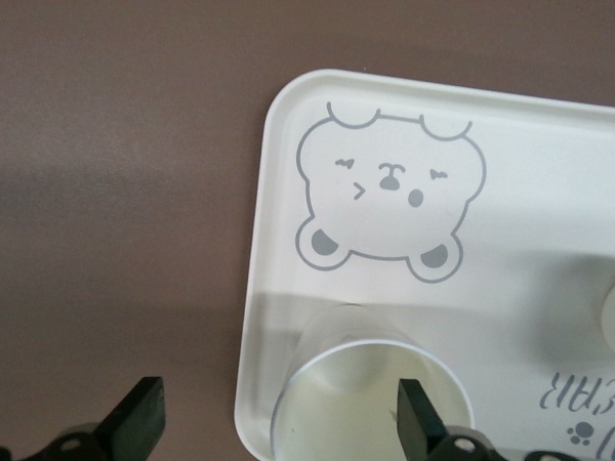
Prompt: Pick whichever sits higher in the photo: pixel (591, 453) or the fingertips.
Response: The fingertips are higher in the photo.

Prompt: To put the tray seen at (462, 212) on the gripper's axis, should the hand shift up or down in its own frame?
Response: It's up in the gripper's frame.

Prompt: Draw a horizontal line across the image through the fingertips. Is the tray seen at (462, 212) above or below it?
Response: In the image, the tray seen at (462, 212) is above the fingertips.

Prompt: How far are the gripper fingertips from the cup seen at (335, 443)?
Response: I'd put it at 0.043 meters.

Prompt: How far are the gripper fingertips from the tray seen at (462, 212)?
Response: I'd put it at 0.139 meters.

